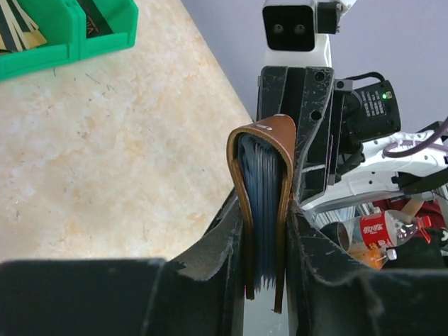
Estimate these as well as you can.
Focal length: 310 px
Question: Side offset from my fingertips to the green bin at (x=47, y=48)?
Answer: Something like 28.4 centimeters left.

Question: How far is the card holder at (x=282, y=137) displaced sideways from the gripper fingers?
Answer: 0.6 centimeters right or so.

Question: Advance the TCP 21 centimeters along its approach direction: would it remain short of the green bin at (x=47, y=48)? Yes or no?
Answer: yes

